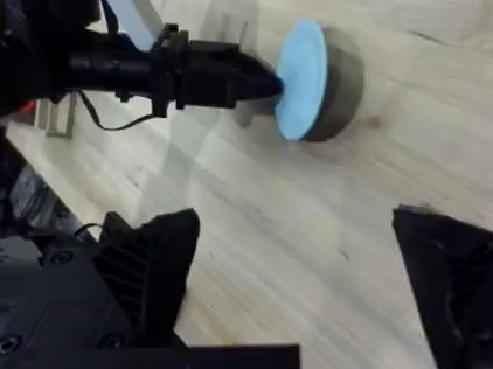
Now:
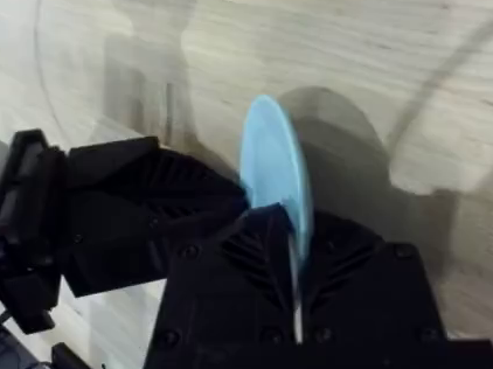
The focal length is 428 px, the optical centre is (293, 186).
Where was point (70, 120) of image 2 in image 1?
hidden
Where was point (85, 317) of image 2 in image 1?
[140, 187]
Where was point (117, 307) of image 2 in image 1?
[169, 177]
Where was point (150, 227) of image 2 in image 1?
[227, 70]
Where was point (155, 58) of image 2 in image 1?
[241, 7]
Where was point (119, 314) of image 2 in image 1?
[169, 182]
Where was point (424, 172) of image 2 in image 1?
[376, 69]
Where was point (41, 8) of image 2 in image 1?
out of view
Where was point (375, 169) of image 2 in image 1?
[351, 69]
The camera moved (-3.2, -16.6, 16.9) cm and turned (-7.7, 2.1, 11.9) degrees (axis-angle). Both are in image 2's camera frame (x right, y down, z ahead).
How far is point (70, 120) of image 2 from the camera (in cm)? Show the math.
In image 1: hidden, so can't triangulate
Depth ≈ 37.0 cm
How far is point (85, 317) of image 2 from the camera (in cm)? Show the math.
In image 1: (140, 187)
Lens distortion: small
Without the rotation = (140, 187) rotated by (7.7, -2.1, -11.9) degrees = (119, 163)
Disparity in y = 163 - 317 = -154 px
Pixels from centre = 163 - 186 = -23 px
Depth = (focal length · move down - pixels from centre · move ahead) / disparity = (428 · (-16.6) - (-23) · 16.9) / (-154) = (-7104.8 - (-388.7)) / (-154) = -6716.1 / (-154) = 43.6 cm
